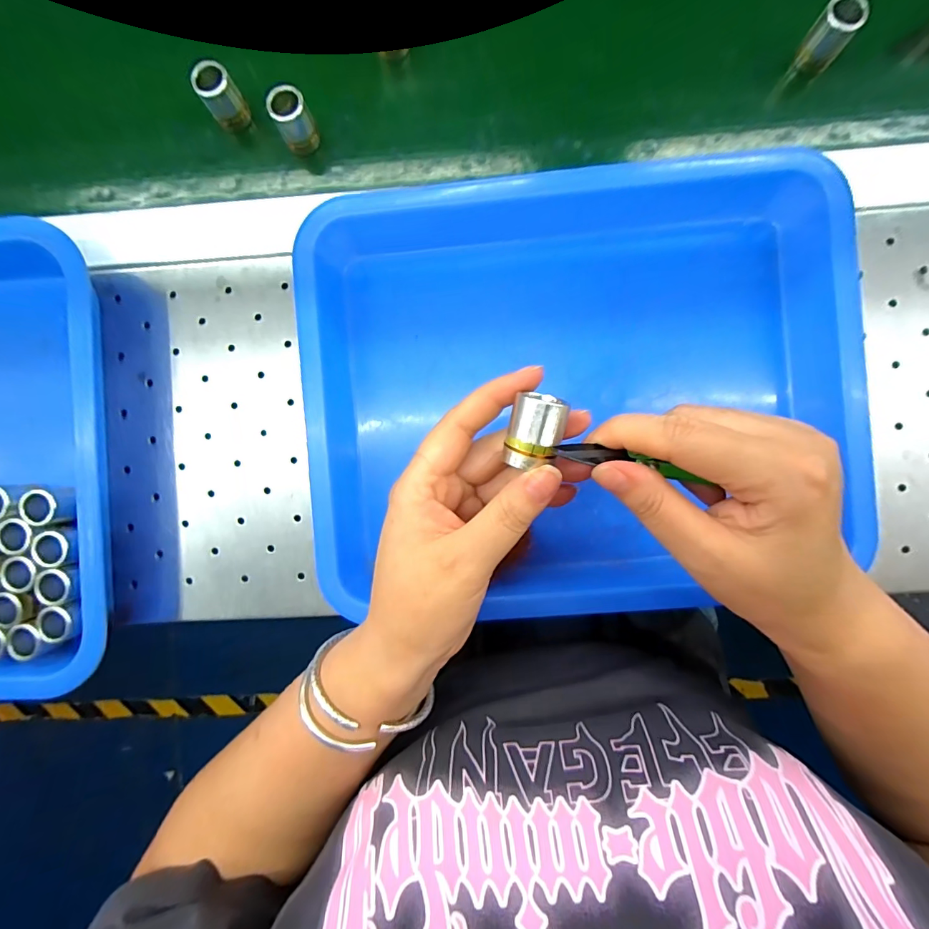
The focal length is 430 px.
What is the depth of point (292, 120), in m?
0.27
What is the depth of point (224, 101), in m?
0.28
